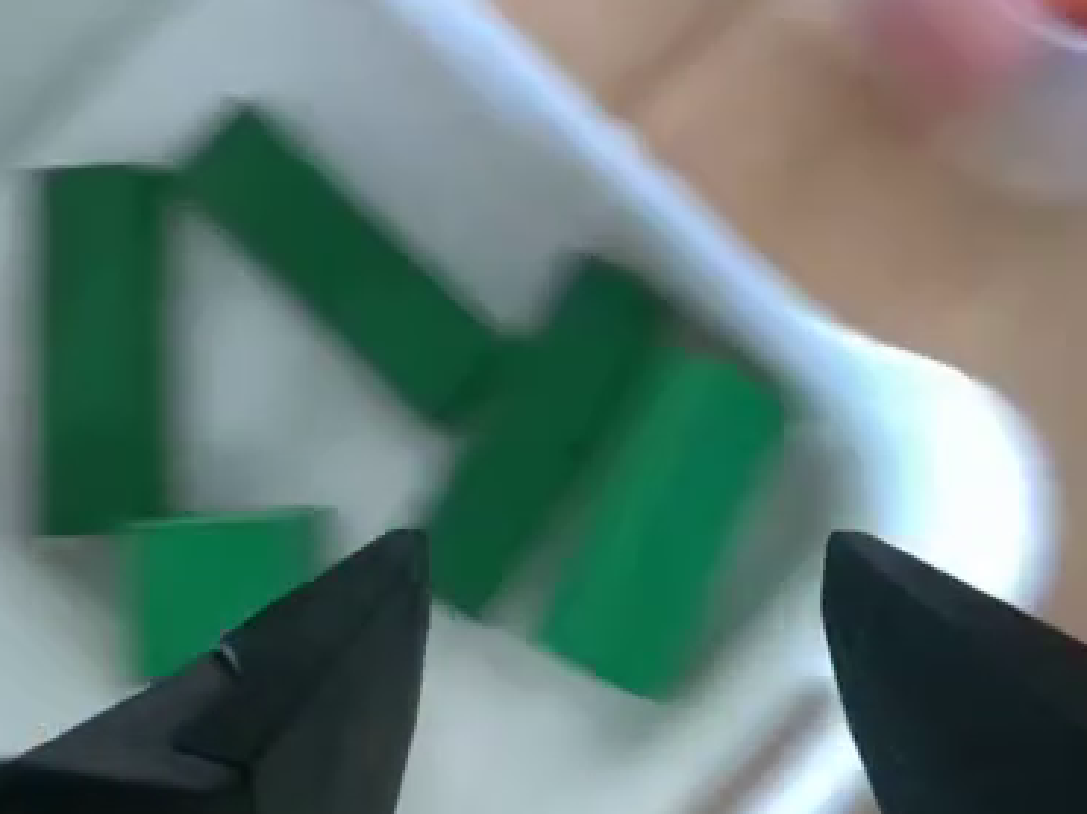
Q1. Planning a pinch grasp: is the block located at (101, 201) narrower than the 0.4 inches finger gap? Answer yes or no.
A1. no

